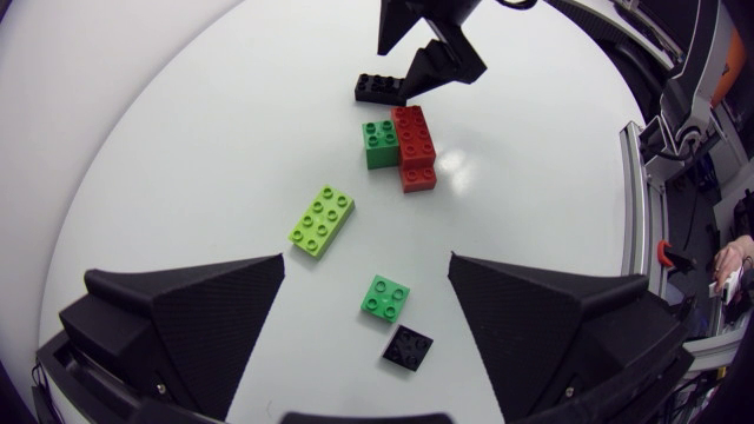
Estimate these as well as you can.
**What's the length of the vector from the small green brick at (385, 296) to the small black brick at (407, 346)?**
Roughly 0.047 m.

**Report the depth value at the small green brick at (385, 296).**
Roughly 0.207 m.

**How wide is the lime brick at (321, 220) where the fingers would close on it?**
Roughly 0.034 m.

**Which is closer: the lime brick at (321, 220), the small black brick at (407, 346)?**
The small black brick.

